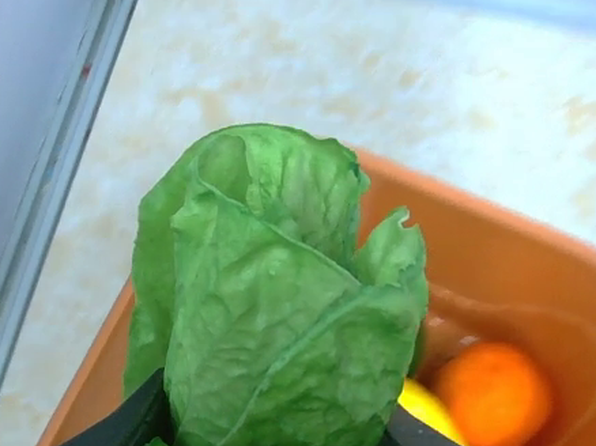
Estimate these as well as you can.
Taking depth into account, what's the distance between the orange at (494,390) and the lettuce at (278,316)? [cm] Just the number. 30
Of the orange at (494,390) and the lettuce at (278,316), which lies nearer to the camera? lettuce
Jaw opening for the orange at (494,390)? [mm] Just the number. 61
